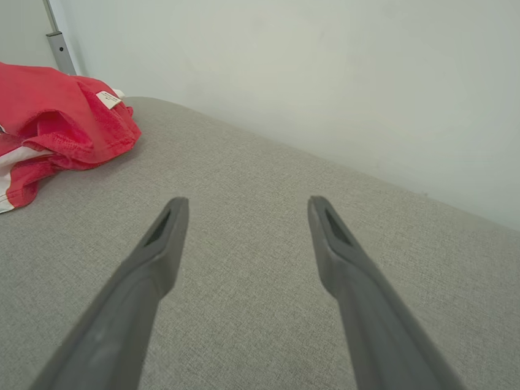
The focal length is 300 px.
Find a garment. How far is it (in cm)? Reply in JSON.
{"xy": [57, 118], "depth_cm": 30.7}
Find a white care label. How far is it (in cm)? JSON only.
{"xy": [109, 99], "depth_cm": 37.3}
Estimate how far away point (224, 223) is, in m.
0.30
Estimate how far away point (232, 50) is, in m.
0.58
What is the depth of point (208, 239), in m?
0.28
